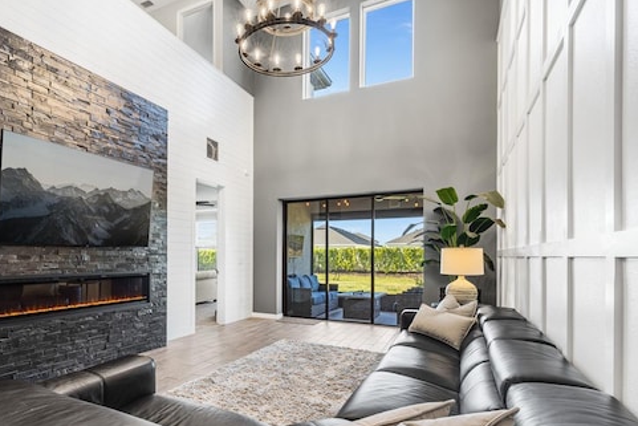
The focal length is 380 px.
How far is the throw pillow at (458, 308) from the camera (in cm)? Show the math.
Endpoints: (438, 303), (476, 311)
Real size ≈ 35.7 cm
Size in the image = √((476 − 438)² + (311 − 303)²) = 39 px
Depth = focal length × real size ÷ size in the image = 380 × 35.7 ÷ 39 = 347.8 cm
